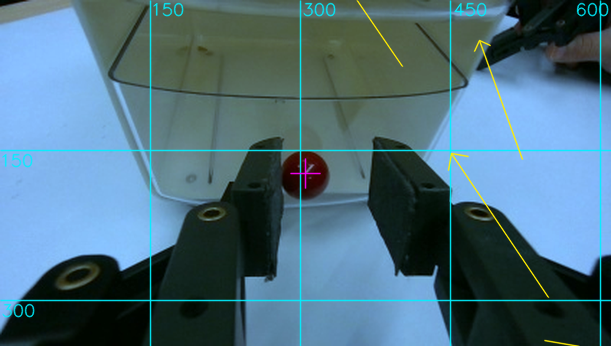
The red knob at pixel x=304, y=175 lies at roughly 11.1 cm from the camera.
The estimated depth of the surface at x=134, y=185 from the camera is 16.7 cm.
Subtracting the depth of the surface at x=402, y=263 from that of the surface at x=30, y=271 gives 4.7 cm.
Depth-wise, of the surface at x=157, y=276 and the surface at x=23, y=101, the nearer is the surface at x=157, y=276.
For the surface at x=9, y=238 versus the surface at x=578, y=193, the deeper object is the surface at x=578, y=193.
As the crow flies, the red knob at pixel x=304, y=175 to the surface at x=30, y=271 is 12.4 cm.
